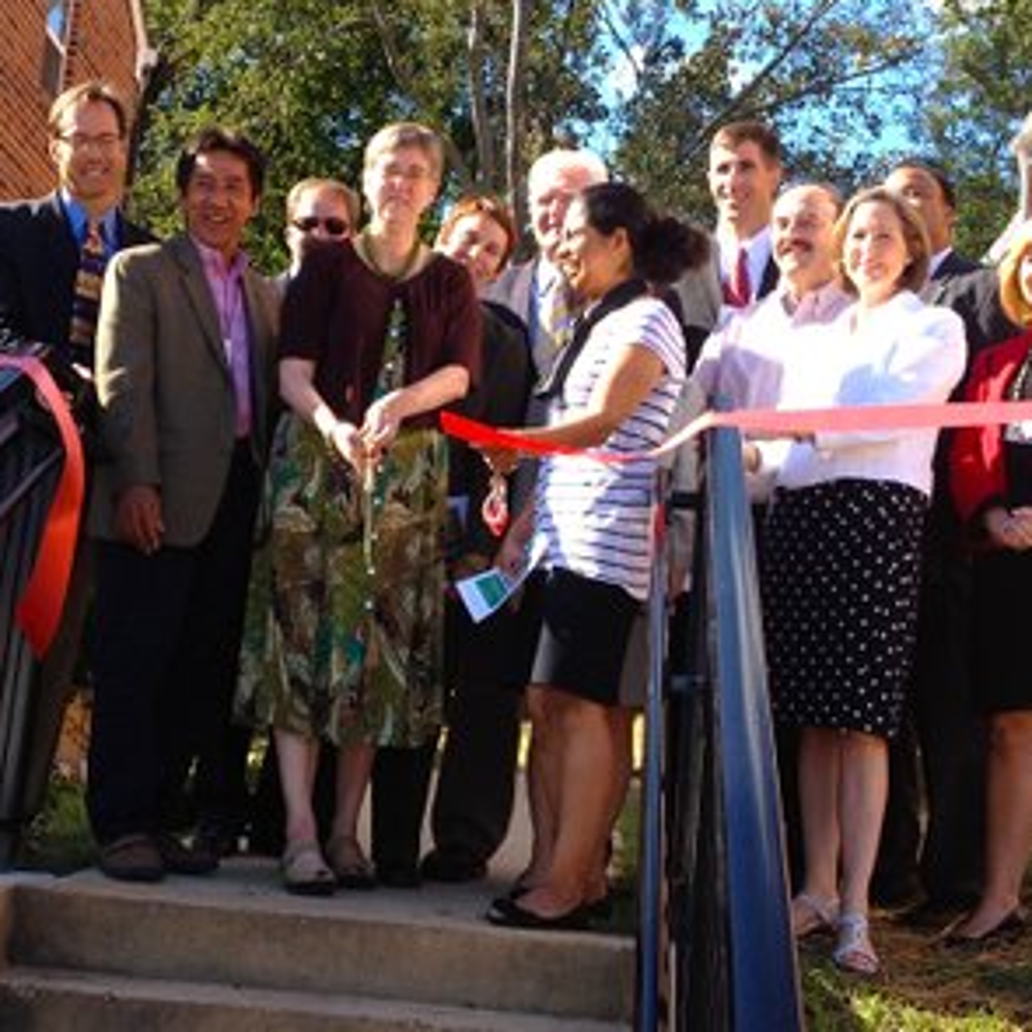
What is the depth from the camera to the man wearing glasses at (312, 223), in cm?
483.2
